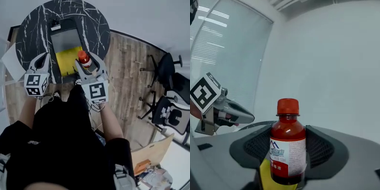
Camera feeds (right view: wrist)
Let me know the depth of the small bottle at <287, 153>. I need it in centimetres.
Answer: approx. 8.1 cm
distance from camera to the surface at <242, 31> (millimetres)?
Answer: approx. 839 mm
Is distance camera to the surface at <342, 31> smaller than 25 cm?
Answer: nope
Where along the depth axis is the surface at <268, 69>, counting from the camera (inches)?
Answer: approx. 50.5 in
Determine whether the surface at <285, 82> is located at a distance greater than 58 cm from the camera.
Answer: yep
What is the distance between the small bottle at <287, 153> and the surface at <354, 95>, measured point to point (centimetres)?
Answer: approx. 77.9 cm
